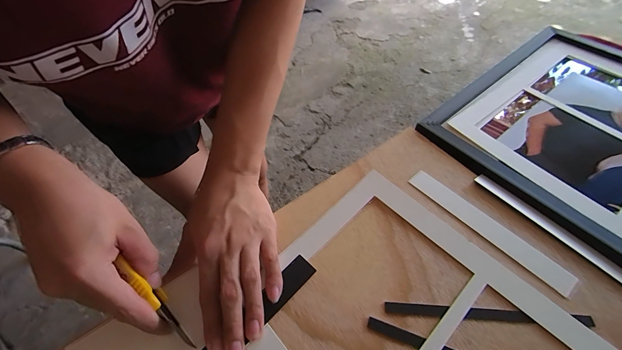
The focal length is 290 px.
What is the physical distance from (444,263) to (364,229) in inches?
3.30

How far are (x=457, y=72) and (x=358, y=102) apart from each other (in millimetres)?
660

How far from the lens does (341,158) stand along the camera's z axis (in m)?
1.338

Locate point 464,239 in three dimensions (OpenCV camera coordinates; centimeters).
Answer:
(15.7, 6.7, 29.5)

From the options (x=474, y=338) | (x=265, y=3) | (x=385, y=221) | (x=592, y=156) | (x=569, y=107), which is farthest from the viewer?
(x=569, y=107)

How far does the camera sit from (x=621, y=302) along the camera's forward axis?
0.848 ft

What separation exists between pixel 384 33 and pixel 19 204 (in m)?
2.143

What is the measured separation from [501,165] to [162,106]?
16.09 inches

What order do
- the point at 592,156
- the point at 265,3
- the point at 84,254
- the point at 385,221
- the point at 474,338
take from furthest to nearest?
the point at 592,156
the point at 385,221
the point at 265,3
the point at 474,338
the point at 84,254

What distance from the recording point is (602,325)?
25.0cm

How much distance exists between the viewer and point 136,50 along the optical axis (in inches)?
9.26

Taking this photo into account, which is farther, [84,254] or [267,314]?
[267,314]

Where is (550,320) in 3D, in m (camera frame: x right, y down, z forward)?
(0.209, 0.126, 0.250)

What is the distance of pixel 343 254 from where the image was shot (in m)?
0.295

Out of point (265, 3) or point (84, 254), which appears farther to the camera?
point (265, 3)

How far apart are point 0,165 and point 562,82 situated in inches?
26.51

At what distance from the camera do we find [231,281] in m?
0.251

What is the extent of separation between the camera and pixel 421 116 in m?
1.424

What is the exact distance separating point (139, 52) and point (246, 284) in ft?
0.713

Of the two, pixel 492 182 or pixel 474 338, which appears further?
pixel 492 182

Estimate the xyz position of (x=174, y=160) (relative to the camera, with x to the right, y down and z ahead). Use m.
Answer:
(-0.229, -0.024, 0.485)

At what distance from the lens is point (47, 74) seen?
8.33 inches

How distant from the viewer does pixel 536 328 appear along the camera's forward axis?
0.818 ft
